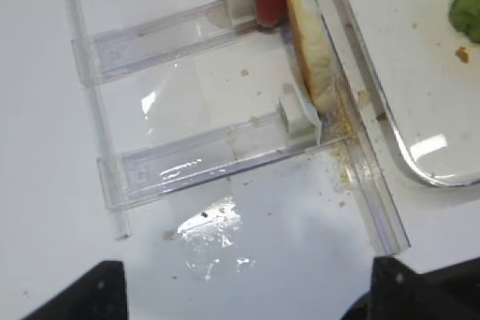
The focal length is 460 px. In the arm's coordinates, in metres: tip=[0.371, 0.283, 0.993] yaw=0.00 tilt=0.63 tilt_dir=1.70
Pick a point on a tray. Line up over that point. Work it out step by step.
Tray: pixel (465, 118)
Where the gripper would land: (271, 296)
Offset right in the image ≈ 0.133 m
Offset up in the image ≈ 0.116 m
Image right, in the arm's axes = (cos(yaw), sin(yaw)) = (cos(0.00), sin(0.00)) = (1.000, 0.000)
Image up, in the arm's axes = (-sin(yaw), cos(yaw)) = (0.000, 1.000)
Move = offset right · image right + offset up · image up = 0.133 · (1.000, 0.000) + 0.116 · (0.000, 1.000) = (0.133, 0.116) m
Target = tip + move = (0.371, 0.283) + (0.133, 0.116) = (0.504, 0.399) m
Length of the move = √(0.133² + 0.116²) = 0.176 m
Lined up before moving (within 0.02 m)? 0.176 ≥ 0.02, so no
